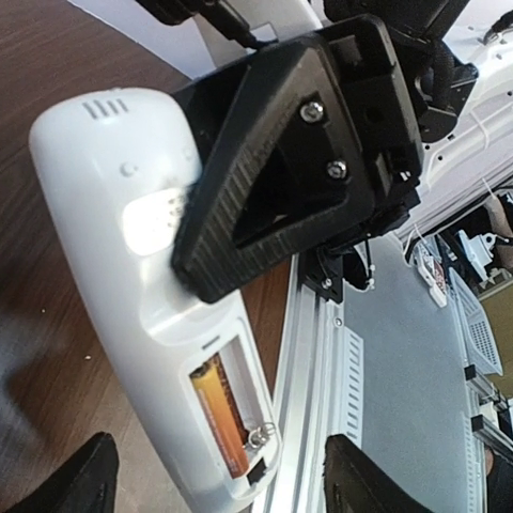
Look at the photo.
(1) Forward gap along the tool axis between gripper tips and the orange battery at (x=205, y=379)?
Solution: 1.0 centimetres
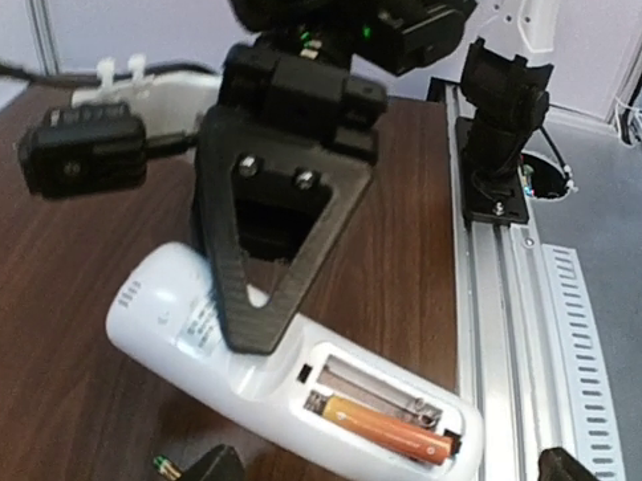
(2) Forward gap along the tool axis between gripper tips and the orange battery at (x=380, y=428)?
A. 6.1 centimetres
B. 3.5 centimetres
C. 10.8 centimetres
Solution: B
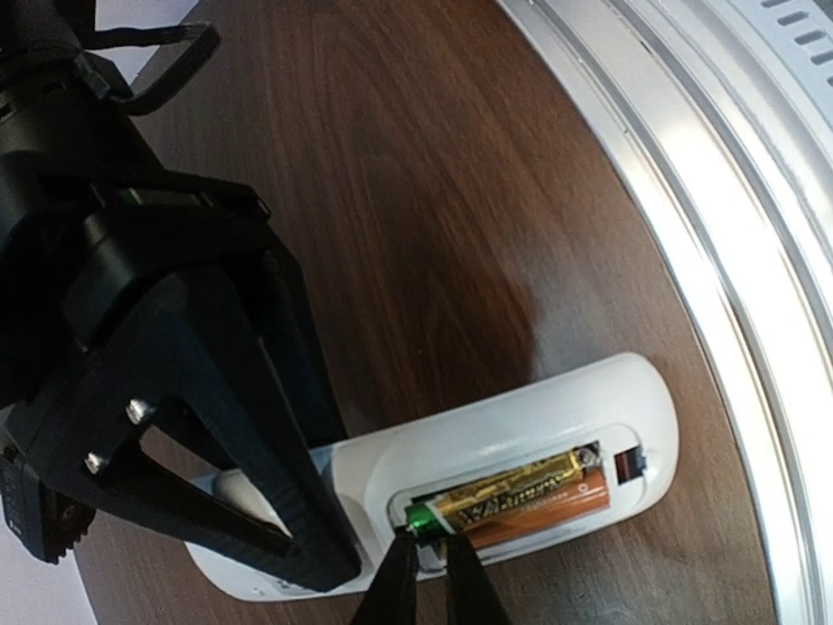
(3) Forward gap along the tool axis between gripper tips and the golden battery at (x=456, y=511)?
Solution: 0.6 centimetres
